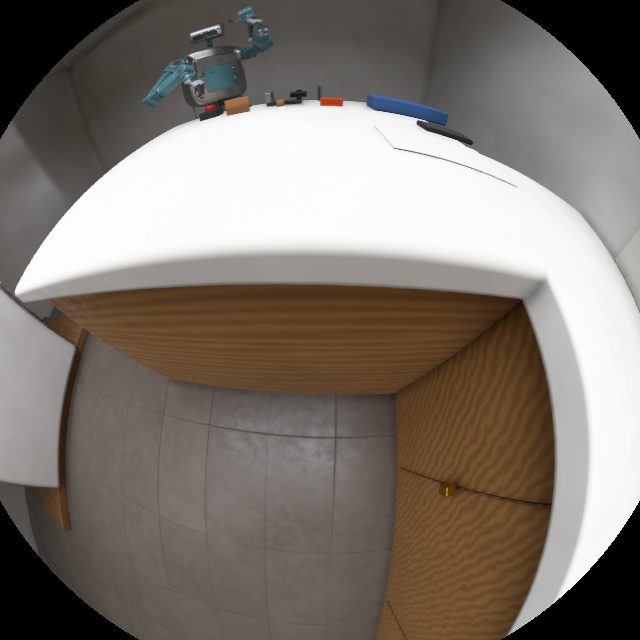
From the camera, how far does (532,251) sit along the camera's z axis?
159mm

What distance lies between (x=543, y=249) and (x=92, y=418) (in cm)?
205.9

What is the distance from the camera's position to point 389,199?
0.584 ft

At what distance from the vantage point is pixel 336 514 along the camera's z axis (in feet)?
2.304

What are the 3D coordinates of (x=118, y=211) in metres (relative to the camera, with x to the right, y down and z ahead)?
(-0.307, -0.165, 0.208)

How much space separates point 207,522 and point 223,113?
6.384ft

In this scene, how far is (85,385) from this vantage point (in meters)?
0.908

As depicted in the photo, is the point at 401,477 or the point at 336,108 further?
the point at 401,477

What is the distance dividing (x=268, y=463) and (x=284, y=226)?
3.245ft

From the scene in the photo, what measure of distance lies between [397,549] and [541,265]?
111.7 cm

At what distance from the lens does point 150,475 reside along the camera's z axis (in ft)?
2.356

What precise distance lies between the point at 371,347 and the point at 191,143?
0.650 meters

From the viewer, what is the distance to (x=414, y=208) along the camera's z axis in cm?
17.3

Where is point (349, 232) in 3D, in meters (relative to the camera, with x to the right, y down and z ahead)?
(0.022, -0.064, 0.153)

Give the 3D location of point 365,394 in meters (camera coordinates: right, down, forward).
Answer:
(0.211, 0.346, 0.976)

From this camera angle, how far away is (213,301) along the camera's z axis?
0.309 metres

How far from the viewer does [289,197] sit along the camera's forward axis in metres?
0.177

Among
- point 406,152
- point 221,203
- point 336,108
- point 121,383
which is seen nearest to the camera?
point 221,203

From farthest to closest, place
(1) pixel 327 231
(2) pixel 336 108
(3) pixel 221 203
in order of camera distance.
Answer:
(2) pixel 336 108 > (3) pixel 221 203 > (1) pixel 327 231

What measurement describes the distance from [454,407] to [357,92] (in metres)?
2.667

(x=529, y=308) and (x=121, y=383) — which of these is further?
(x=121, y=383)

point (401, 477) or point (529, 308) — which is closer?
point (529, 308)

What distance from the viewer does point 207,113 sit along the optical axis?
1.918 ft
